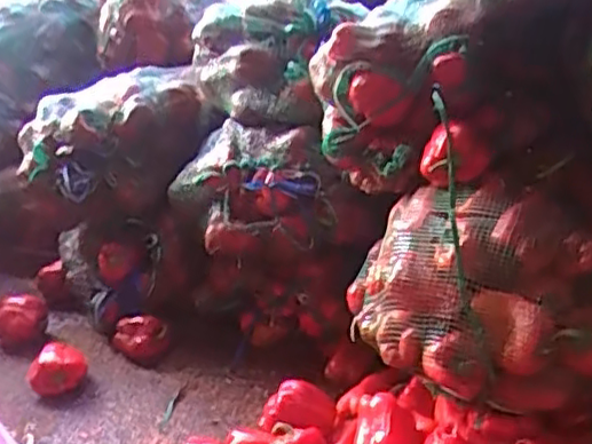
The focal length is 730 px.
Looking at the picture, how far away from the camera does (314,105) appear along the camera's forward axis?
1221 mm

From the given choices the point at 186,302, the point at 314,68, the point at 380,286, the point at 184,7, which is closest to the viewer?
the point at 380,286

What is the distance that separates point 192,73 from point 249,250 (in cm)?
37.3

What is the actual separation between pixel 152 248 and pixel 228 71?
0.390 meters

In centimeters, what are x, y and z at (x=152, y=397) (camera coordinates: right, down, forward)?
(-25.8, 31.8, 133.7)

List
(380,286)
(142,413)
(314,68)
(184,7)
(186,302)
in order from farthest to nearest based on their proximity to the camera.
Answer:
(184,7)
(186,302)
(142,413)
(314,68)
(380,286)

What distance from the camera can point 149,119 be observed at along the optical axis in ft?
4.722

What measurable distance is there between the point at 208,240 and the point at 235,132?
0.207 metres

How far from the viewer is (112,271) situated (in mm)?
1521

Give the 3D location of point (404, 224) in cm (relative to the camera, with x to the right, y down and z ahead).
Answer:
(15.7, 0.4, 105.0)

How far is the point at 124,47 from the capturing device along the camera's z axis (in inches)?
67.91

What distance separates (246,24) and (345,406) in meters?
0.712

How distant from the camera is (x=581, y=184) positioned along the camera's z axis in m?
1.084

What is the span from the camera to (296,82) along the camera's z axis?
4.148 ft

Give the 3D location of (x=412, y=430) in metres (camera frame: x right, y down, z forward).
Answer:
(0.177, 0.316, 1.100)

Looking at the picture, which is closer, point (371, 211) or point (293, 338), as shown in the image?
point (371, 211)

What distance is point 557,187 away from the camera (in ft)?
3.481

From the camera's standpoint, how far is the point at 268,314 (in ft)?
4.623

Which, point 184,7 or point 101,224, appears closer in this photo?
point 101,224

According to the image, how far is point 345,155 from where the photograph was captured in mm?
1129

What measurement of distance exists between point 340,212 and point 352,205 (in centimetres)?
3.5

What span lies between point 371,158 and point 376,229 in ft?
0.500

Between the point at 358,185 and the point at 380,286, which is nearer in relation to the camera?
the point at 380,286
